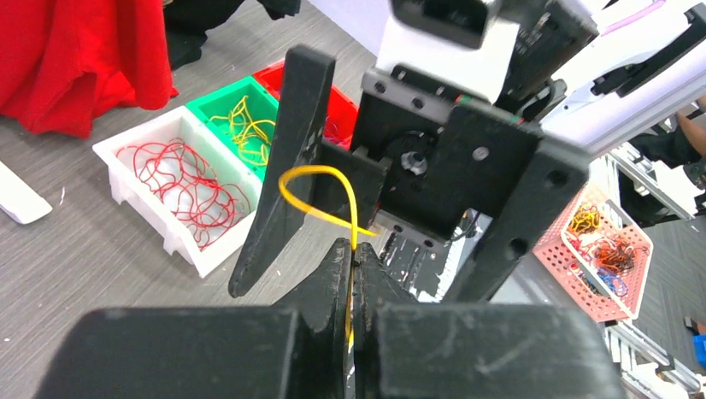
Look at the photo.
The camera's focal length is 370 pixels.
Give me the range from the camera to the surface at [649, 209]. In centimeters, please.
135.4 centimeters

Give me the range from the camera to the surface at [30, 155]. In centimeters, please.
43.4 centimeters

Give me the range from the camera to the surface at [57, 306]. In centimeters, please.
37.9 centimeters

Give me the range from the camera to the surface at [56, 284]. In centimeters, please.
38.8 centimeters

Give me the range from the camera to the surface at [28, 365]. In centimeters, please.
34.8 centimeters

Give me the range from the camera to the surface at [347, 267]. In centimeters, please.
10.8 centimeters

